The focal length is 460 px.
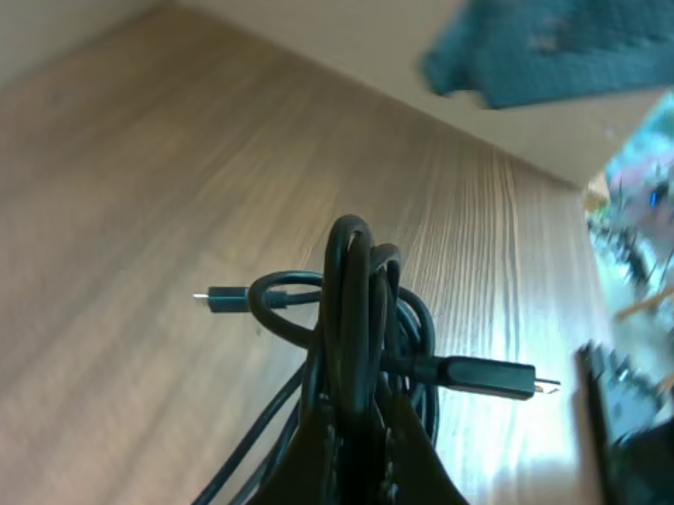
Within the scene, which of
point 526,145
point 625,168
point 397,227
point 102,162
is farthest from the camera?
point 625,168

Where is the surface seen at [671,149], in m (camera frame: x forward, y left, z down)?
(2.099, -1.623, -0.499)

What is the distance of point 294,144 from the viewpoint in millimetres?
625

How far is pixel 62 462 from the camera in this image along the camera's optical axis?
31.5 centimetres

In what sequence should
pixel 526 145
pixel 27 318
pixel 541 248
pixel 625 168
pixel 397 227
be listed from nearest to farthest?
1. pixel 27 318
2. pixel 397 227
3. pixel 541 248
4. pixel 526 145
5. pixel 625 168

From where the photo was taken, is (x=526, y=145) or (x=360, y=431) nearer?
(x=360, y=431)

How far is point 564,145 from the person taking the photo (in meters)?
0.769

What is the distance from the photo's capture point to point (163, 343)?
1.277ft

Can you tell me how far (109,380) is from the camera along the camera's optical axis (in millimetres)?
358

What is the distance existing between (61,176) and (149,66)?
0.245 metres

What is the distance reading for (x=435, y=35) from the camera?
713 mm

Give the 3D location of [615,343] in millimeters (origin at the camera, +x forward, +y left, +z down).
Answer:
(565, -360, 118)

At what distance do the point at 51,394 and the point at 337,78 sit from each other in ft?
2.083

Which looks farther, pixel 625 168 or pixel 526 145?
pixel 625 168

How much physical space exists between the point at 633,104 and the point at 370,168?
441 millimetres

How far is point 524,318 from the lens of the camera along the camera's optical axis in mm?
544

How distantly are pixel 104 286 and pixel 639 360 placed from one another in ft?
6.660

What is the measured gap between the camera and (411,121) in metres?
0.770

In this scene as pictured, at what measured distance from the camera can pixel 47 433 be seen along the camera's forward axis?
0.323m

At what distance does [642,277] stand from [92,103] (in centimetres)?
244.0

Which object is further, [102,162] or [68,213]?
[102,162]

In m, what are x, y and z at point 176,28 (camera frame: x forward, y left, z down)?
(0.721, 0.248, -0.348)

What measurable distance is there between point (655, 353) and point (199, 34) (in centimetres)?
206.1
